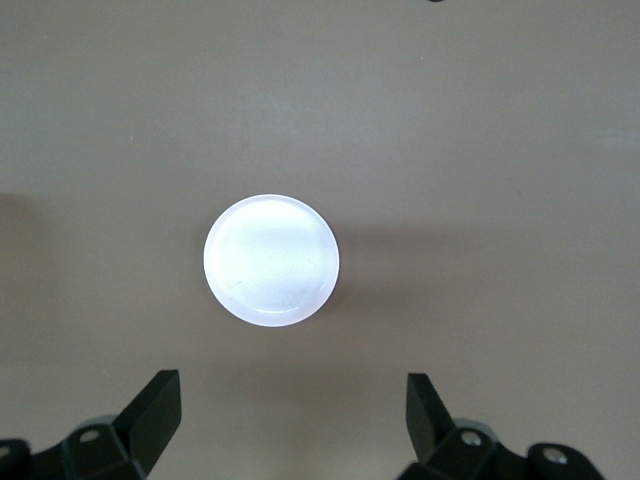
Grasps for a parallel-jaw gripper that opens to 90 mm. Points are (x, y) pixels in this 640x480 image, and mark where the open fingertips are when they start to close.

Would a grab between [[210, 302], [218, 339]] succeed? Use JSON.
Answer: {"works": false, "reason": "misses"}

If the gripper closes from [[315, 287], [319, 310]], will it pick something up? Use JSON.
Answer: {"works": false, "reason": "slips"}

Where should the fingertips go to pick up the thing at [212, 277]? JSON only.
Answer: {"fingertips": [[311, 286], [333, 300]]}

